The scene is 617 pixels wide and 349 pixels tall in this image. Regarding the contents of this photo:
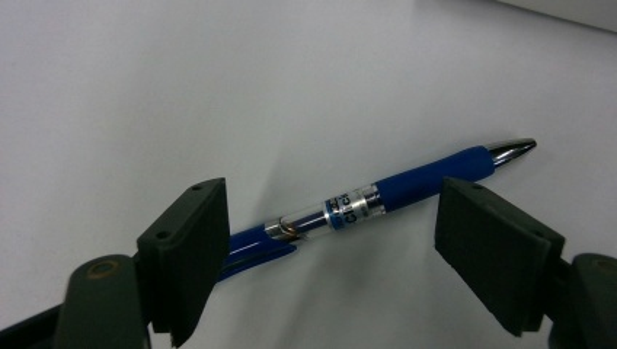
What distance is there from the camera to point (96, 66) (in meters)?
0.14

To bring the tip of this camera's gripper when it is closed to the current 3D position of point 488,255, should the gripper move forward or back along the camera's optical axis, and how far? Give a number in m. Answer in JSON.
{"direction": "back", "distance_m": 0.040}

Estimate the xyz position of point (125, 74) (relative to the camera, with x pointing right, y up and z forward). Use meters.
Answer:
(-0.078, 0.043, 0.135)

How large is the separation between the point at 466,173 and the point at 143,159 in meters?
0.13

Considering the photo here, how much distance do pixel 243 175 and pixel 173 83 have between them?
0.05m

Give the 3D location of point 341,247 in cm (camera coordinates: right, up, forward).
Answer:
(1.3, -2.8, 12.2)

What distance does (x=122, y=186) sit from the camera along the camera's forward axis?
0.14m

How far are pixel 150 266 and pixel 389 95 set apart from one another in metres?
0.10

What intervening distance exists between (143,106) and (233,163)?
4.7 centimetres

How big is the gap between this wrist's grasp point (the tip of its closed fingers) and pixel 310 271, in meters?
0.03

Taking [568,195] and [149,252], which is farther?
[568,195]

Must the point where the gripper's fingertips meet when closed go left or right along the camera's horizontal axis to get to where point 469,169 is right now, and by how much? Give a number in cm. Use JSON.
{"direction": "right", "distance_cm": 4.4}

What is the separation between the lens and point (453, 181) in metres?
0.09

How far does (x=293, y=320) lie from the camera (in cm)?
12.5

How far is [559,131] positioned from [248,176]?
0.376 feet

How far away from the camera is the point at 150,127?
13.3 cm

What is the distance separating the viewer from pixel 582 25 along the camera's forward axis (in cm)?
10.8

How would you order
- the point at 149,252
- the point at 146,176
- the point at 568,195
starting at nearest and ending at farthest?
1. the point at 149,252
2. the point at 568,195
3. the point at 146,176

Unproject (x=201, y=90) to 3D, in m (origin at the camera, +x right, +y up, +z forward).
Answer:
(-0.044, 0.035, 0.130)

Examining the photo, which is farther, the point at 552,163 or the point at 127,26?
the point at 127,26

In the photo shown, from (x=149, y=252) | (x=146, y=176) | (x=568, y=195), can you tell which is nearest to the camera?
(x=149, y=252)

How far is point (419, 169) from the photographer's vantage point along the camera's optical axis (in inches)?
4.33

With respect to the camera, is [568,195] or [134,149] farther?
[134,149]

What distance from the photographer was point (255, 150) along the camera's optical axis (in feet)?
0.41

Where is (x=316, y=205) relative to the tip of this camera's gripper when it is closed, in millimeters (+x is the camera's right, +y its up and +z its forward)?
(-7, -4, 3)

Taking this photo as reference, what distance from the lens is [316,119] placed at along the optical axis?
12.3 centimetres

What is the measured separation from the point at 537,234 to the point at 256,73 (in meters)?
0.11
